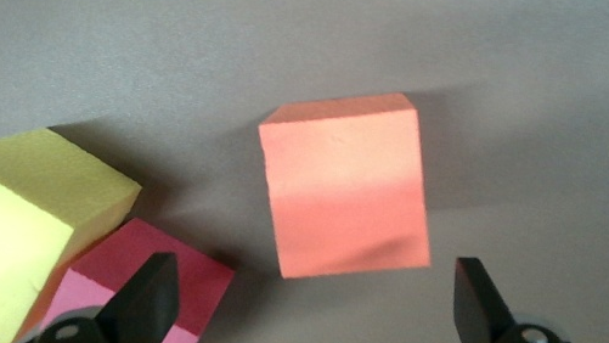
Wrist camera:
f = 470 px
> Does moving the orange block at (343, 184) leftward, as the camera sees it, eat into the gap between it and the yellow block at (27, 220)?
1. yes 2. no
1. yes
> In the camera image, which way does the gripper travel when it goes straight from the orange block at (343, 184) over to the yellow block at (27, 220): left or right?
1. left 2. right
1. left
